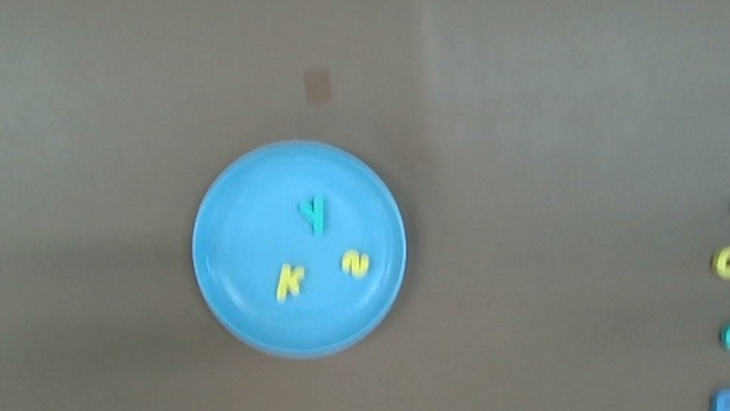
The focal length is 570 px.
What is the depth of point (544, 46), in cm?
51.3
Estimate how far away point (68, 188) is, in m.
0.552
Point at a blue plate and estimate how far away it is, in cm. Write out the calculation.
Location: (238, 297)
Edge pixels: (299, 141), (299, 357)
Size in the image = 357 - 141 = 216 px
True size ≈ 20.3 cm
Distance = focal length · true size / size in the image = 570 · 20.3 / 216 = 53.6 cm
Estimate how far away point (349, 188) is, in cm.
53.1
